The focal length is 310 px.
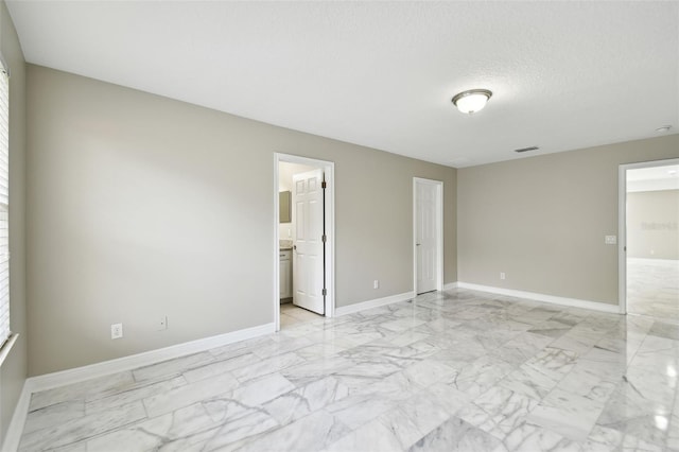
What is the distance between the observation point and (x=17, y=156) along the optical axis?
81.9 inches

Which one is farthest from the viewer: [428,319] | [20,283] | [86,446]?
[428,319]

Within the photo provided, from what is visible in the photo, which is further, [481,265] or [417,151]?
[481,265]

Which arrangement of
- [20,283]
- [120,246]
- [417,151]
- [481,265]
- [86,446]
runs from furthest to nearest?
[481,265] > [417,151] > [120,246] > [20,283] > [86,446]

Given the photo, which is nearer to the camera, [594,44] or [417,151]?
[594,44]

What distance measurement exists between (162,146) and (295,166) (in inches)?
96.5

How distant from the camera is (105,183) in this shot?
2.66 m

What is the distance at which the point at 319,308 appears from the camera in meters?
4.47

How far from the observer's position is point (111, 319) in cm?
267

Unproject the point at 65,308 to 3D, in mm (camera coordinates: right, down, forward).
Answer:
(-2217, 665, 2482)

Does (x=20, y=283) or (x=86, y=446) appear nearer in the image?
(x=86, y=446)

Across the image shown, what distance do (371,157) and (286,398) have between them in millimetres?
3599

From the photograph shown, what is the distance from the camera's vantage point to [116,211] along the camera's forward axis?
270cm

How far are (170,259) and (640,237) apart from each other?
13.9 m

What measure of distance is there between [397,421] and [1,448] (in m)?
2.24

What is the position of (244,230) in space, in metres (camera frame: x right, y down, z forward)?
(-1.07, 0.05, 3.46)

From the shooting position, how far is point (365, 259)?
4.73 m

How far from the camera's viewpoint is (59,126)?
2.47m

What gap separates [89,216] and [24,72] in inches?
44.9

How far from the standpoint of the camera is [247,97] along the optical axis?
295 centimetres

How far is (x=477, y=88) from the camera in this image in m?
2.77

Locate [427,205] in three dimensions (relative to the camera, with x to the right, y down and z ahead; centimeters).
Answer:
(170, -40, 596)

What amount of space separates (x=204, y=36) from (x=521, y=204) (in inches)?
219
